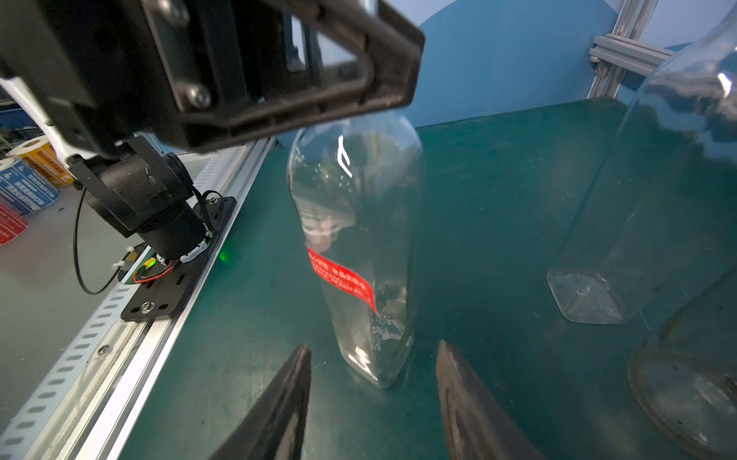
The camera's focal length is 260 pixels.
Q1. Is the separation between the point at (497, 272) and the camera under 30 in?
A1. Yes

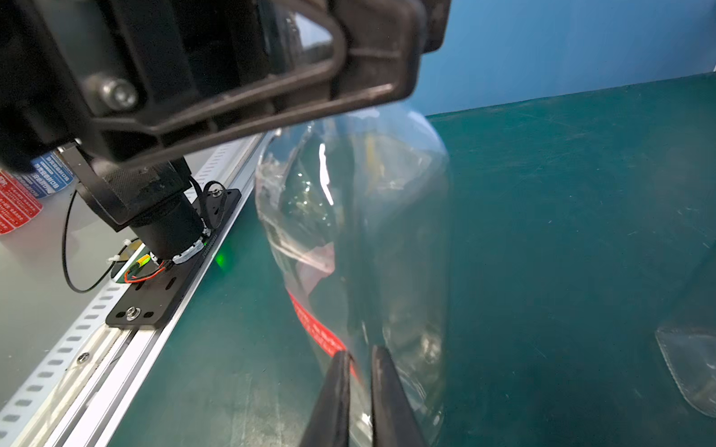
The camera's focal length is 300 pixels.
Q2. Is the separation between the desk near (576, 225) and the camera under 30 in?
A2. Yes

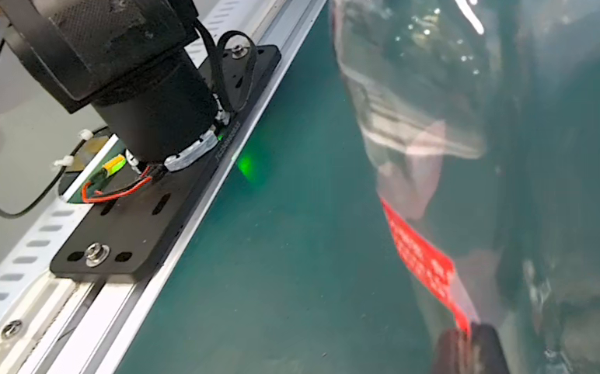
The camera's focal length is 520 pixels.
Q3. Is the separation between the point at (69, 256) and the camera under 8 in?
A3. No

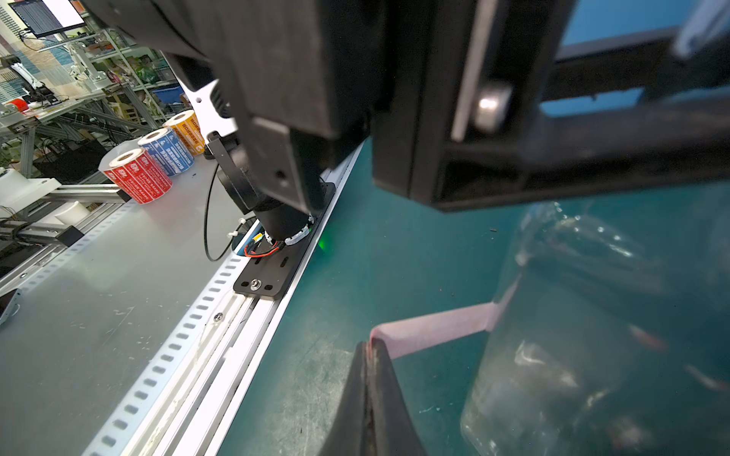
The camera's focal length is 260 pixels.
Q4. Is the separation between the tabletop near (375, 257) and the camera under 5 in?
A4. No

